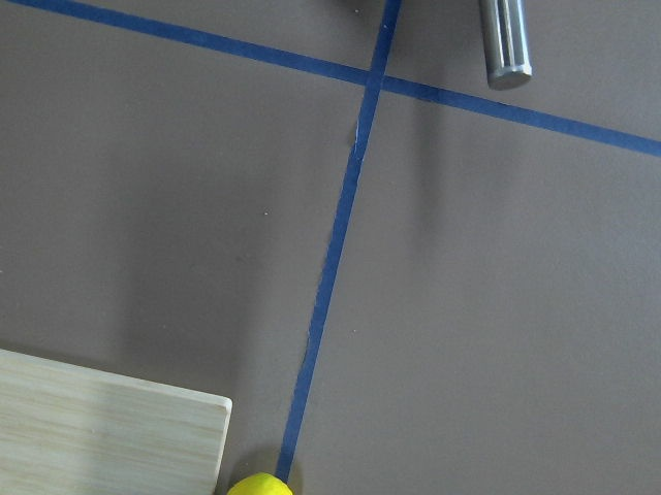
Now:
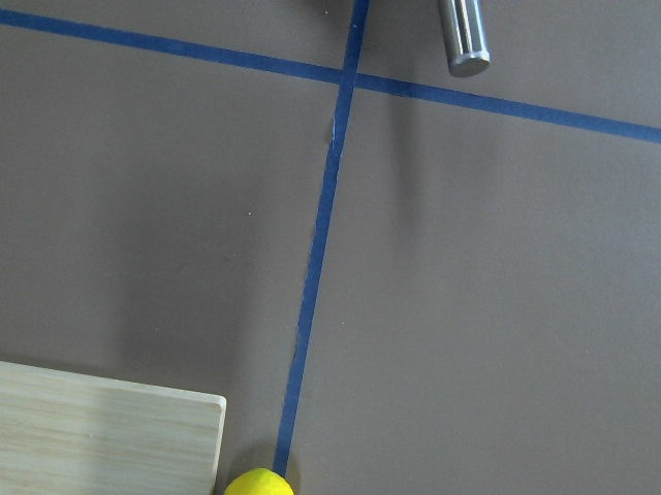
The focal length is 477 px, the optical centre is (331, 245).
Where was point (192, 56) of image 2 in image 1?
[216, 48]
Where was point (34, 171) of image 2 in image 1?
[48, 158]
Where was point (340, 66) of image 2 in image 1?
[367, 67]
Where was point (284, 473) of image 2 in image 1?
[287, 480]
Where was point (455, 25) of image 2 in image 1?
[498, 35]
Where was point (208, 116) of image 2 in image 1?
[228, 111]
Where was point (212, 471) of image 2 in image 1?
[214, 474]
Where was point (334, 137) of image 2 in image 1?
[356, 140]
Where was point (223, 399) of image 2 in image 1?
[229, 401]
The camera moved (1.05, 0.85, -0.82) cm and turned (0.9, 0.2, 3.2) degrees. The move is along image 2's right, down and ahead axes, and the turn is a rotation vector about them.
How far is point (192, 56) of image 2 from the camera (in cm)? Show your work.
In image 1: (216, 48)
Lens distortion: small
Without the rotation = (216, 48) rotated by (-0.9, -0.2, -3.2) degrees = (204, 63)
Parallax in x = 204 − 192 = 12 px
Pixels from centre = 204 − 331 = -127 px
Depth = (focal length × move right − pixels from centre × move ahead) ÷ parallax = (477 × 1.05 − (-127) × (-0.82)) ÷ 12 = (500.85 − 104.14) ÷ 12 = 396.71 ÷ 12 = 33.1 cm
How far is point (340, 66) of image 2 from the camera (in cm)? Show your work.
In image 1: (367, 67)
Lens distortion: small
Without the rotation = (367, 67) rotated by (-0.9, -0.2, -3.2) degrees = (355, 74)
Parallax in x = 355 − 340 = 15 px
Pixels from centre = 355 − 331 = 24 px
Depth = (focal length × move right − pixels from centre × move ahead) ÷ parallax = (477 × 1.05 − 24 × (-0.82)) ÷ 15 = (500.85 − (-19.68)) ÷ 15 = 520.53 ÷ 15 = 34.7 cm
